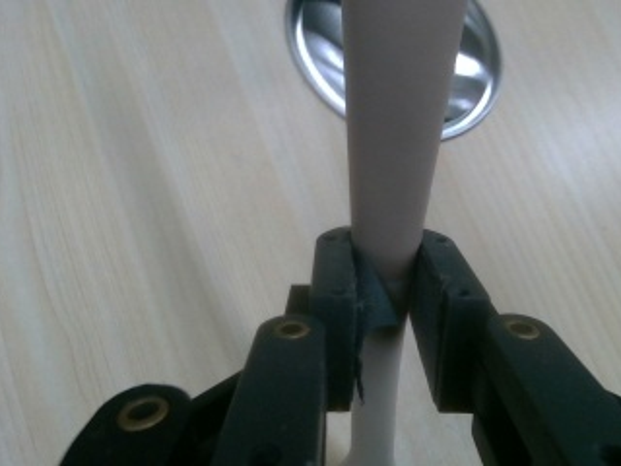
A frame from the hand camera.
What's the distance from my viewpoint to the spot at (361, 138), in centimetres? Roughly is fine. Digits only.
7

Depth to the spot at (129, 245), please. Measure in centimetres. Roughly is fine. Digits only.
21

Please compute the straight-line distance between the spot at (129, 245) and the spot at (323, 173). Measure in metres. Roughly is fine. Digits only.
0.11

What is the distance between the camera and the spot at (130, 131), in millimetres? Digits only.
221

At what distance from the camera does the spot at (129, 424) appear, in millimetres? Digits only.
58

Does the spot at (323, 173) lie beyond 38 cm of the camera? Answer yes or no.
no

